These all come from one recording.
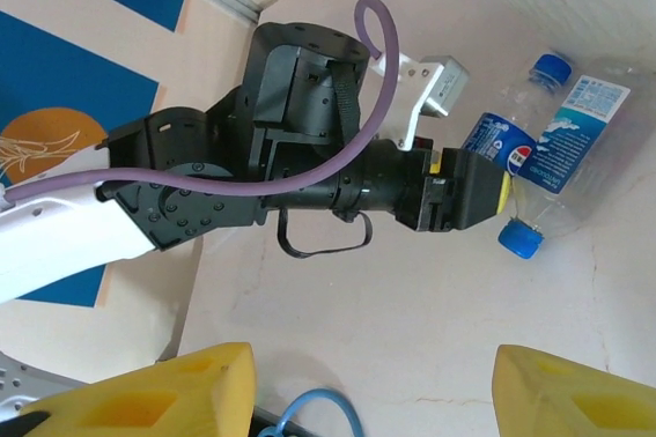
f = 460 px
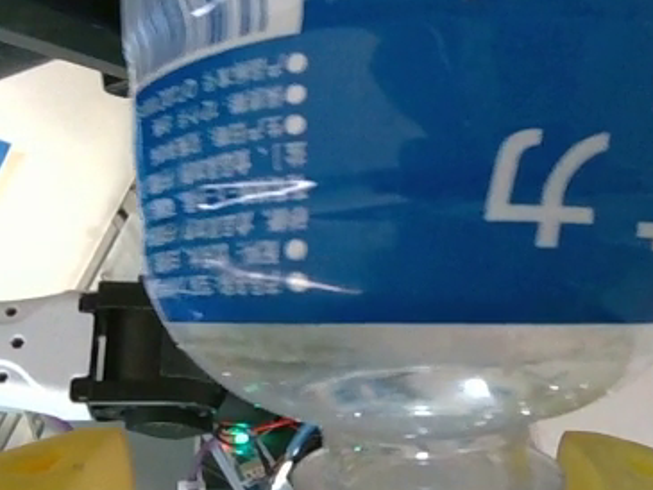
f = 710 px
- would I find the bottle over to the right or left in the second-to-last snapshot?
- Right.
